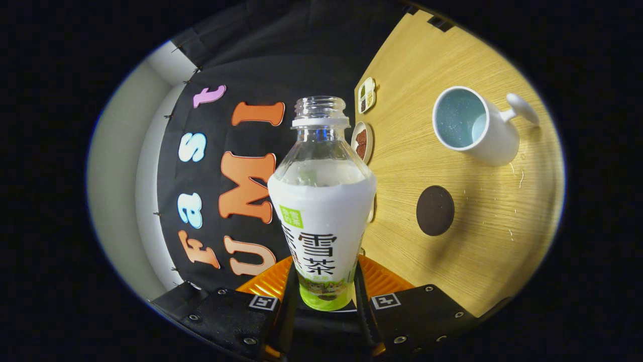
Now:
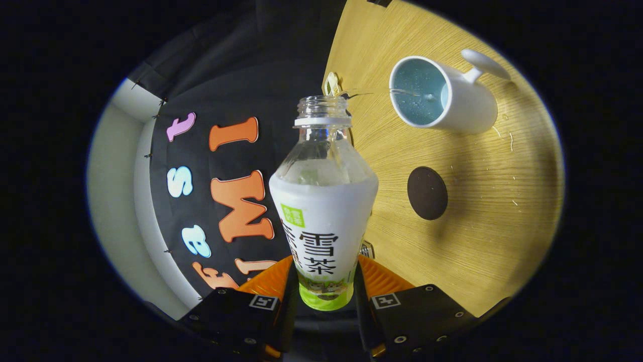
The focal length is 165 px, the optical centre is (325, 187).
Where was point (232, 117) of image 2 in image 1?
[261, 98]
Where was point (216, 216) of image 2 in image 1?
[218, 189]
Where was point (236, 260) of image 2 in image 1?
[225, 237]
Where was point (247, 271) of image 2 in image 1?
[233, 251]
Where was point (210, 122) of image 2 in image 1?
[238, 98]
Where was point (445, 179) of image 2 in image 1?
[455, 201]
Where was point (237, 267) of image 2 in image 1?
[224, 244]
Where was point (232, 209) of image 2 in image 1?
[237, 185]
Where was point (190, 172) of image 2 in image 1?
[205, 140]
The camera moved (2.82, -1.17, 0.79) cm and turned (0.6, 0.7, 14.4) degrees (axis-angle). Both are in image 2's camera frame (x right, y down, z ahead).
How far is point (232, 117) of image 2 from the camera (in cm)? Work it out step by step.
In image 1: (261, 98)
Lens distortion: too large to triangulate
Depth ≈ 72.4 cm
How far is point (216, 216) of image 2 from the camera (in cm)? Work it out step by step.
In image 1: (218, 189)
Lens distortion: too large to triangulate
Depth ≈ 71.7 cm
